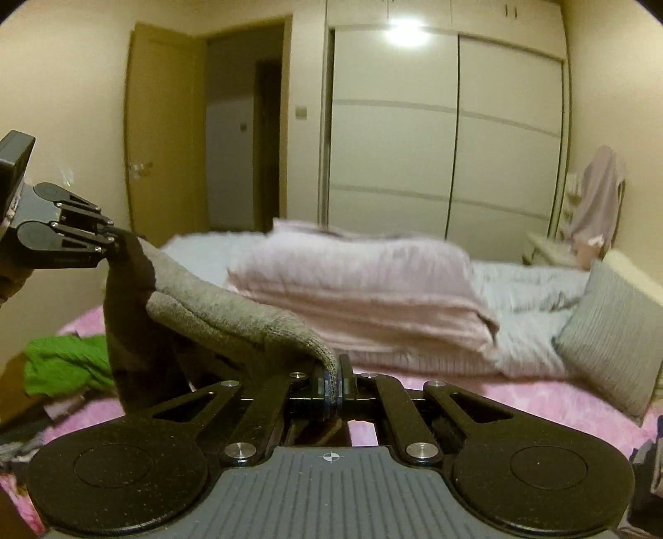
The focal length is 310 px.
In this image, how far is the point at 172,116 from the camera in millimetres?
2071

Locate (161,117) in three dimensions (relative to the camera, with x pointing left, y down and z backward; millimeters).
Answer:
(1298, -1305, -1968)

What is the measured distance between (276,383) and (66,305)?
221.4 centimetres

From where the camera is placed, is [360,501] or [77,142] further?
[77,142]

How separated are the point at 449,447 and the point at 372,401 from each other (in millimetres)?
29

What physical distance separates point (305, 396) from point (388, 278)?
27.57 inches

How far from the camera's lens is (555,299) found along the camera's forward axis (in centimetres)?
84.4

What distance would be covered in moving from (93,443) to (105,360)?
736 millimetres

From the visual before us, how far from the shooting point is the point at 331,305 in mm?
785

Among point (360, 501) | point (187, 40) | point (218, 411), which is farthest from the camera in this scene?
point (187, 40)

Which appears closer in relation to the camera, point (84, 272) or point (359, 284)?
point (359, 284)

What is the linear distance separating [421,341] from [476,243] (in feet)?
4.870

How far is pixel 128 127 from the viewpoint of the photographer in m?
1.689

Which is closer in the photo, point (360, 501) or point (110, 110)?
point (360, 501)

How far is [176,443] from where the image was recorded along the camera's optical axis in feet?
0.175

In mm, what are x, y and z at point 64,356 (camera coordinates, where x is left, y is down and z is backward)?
(616, 182, -517)

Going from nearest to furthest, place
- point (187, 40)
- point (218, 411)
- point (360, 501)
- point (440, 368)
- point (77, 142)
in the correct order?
point (360, 501)
point (218, 411)
point (440, 368)
point (77, 142)
point (187, 40)

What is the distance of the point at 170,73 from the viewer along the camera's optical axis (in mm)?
1875

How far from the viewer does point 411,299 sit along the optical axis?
0.728 metres

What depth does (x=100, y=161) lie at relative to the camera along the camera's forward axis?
61.56 inches

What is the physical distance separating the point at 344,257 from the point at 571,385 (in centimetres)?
78.8

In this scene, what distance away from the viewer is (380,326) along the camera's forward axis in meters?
0.767

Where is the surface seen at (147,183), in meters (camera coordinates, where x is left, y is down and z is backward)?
(1.371, -0.751, -2.026)
